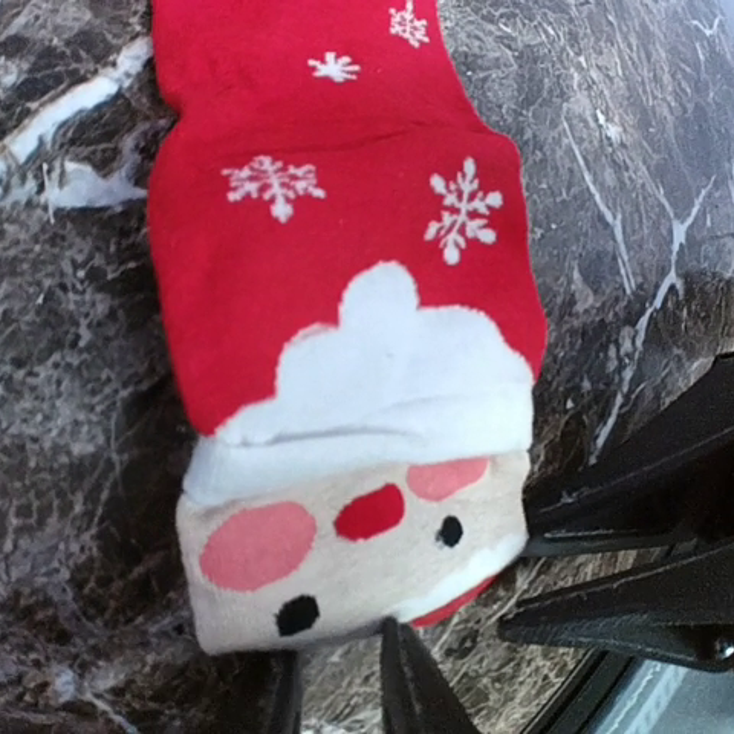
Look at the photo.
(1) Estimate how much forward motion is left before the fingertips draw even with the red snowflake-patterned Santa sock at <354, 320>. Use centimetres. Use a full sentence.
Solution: The forward offset of the red snowflake-patterned Santa sock at <354, 320> from the gripper's fingertips along the tool axis is 1.7 cm.
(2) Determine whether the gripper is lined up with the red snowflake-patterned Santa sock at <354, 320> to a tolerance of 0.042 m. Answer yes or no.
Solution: No.
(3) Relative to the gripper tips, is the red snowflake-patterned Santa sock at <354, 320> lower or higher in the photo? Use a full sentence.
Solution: In the photo, the red snowflake-patterned Santa sock at <354, 320> appears higher than the gripper tips.
